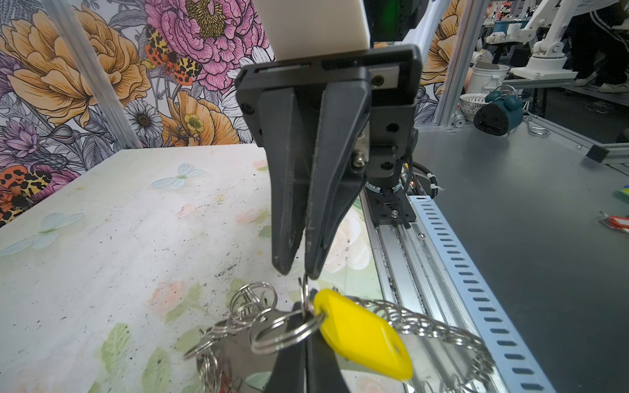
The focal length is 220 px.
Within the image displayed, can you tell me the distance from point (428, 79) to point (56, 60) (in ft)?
3.241

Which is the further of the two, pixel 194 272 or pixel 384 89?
pixel 194 272

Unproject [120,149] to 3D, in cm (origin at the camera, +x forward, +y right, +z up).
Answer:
(74.7, -63.0, 12.4)

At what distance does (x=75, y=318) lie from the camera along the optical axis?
0.280m

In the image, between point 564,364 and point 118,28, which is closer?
point 564,364

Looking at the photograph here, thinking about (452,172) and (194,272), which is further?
(452,172)

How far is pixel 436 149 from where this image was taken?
553 millimetres

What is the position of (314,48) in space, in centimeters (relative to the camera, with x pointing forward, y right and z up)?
(11.6, 0.4, 6.9)

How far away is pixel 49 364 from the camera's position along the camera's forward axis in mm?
241

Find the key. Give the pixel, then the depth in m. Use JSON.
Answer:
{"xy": [361, 335], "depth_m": 0.076}

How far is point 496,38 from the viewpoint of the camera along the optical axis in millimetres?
879

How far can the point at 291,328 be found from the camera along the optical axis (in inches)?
2.98

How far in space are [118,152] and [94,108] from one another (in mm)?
134

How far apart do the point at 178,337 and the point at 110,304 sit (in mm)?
121

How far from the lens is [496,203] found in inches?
15.29

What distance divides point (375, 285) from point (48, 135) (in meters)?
0.818

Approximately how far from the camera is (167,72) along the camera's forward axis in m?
0.646

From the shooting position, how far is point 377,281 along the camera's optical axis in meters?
0.293
